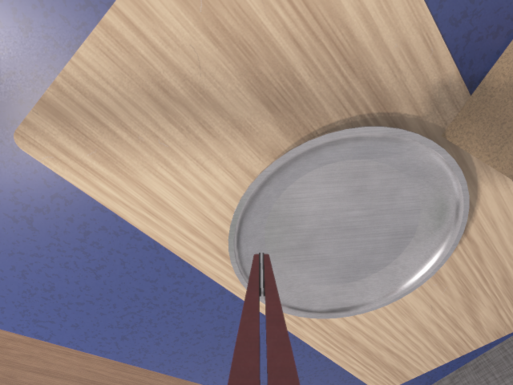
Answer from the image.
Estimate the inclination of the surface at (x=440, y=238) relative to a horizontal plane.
29 degrees
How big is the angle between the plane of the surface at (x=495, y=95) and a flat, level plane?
90 degrees
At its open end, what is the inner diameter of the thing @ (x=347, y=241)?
202 mm
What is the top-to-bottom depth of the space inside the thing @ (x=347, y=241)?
16 mm
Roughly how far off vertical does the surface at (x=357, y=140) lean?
66 degrees
